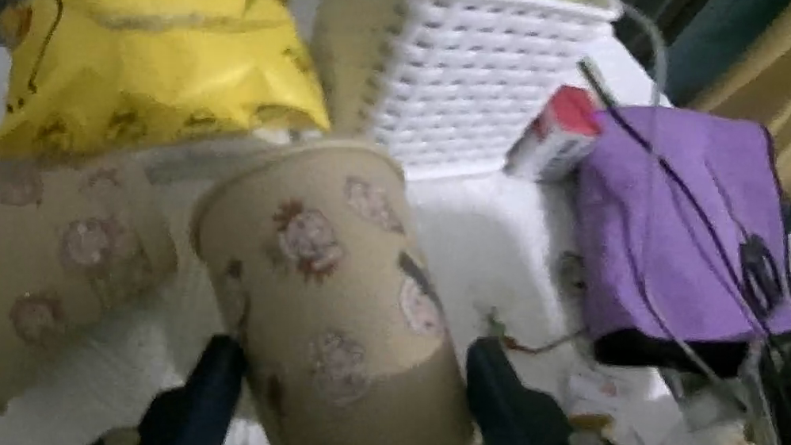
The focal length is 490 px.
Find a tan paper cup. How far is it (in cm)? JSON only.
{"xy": [337, 309], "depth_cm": 10.6}
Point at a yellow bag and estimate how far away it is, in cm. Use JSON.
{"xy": [154, 63], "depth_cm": 15.5}
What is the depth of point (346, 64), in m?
0.192
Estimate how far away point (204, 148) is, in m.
0.208
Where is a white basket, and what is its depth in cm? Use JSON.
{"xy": [481, 71], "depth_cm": 17.5}
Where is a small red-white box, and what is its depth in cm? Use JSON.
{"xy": [560, 135], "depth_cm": 21.7}
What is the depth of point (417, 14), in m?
0.144
